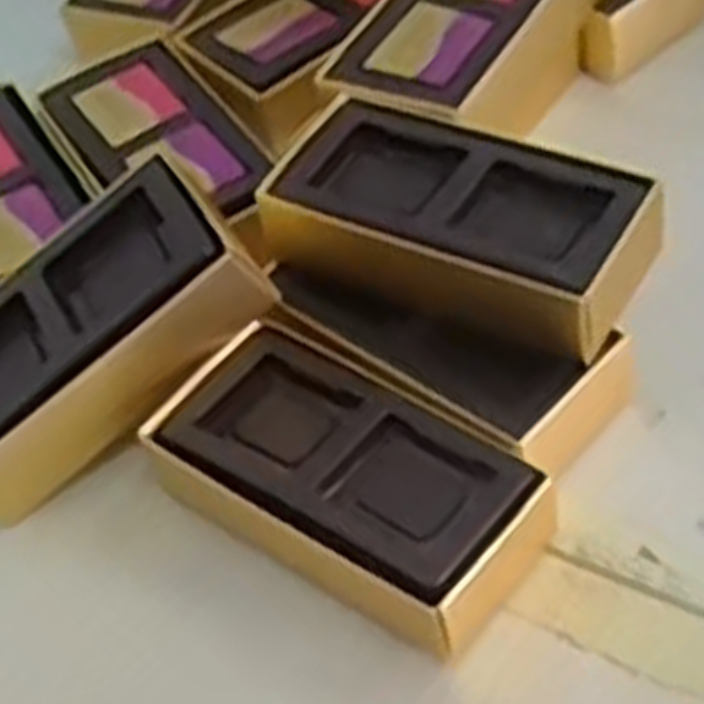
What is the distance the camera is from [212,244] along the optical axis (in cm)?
42.9

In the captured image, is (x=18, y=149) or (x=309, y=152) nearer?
(x=309, y=152)

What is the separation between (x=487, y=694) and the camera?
386 mm

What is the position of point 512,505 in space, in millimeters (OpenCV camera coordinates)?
(45, 43, 388)

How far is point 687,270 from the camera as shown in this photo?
0.473m

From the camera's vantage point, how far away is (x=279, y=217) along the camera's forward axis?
0.444 m

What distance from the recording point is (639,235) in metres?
0.432

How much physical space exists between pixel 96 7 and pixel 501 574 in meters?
0.301

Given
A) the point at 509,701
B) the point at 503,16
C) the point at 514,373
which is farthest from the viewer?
the point at 503,16

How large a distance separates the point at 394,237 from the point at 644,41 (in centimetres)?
17.7

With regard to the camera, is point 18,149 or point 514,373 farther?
point 18,149

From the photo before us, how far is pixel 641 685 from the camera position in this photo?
37.8 cm

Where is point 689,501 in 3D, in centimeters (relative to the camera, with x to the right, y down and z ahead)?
(10.2, 4.5, 41.5)

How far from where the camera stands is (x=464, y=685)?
38.9cm

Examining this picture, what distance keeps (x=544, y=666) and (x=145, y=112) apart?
0.261 m

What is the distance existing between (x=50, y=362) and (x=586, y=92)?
23.4 cm

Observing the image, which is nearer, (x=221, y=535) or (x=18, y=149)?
(x=221, y=535)

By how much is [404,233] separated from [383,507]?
0.084m

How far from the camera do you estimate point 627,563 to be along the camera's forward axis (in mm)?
404

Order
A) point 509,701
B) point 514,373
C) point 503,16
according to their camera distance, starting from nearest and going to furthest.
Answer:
point 509,701, point 514,373, point 503,16

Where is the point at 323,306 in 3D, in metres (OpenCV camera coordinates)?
(-0.009, -0.014, 0.450)

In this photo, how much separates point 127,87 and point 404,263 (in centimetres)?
17.2

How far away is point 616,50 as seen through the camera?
1.766 ft
